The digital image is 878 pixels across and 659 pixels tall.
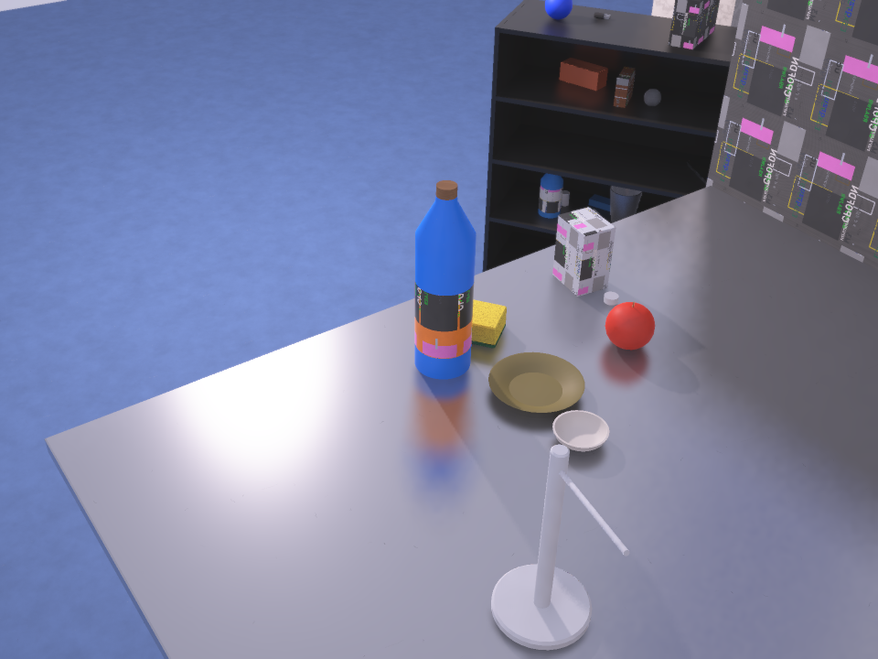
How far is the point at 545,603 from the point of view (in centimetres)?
113.3

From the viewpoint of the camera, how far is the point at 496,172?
263.0 cm

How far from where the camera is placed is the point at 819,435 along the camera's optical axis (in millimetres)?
1412

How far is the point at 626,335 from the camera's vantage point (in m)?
1.53

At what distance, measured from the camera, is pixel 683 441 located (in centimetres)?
139.6

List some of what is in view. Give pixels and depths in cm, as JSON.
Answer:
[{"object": "bowl", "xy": [581, 430], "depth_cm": 140.5}, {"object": "box", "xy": [583, 251], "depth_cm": 164.1}]

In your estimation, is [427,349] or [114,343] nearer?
[427,349]

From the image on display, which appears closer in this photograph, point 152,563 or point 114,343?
point 152,563

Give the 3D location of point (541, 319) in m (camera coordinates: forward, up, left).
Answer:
(1.636, 0.016, -0.173)

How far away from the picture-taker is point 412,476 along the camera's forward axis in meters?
1.33

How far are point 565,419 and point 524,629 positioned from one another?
1.231 ft

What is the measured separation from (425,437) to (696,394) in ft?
1.39

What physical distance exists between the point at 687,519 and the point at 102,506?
765 millimetres

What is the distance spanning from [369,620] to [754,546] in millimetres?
497

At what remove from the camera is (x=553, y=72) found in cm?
260.3

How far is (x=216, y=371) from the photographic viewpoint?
2678mm

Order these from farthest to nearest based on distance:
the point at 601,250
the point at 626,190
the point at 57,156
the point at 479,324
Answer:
the point at 57,156, the point at 626,190, the point at 601,250, the point at 479,324

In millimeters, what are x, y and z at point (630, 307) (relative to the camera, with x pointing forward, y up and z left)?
(1541, 34, -303)
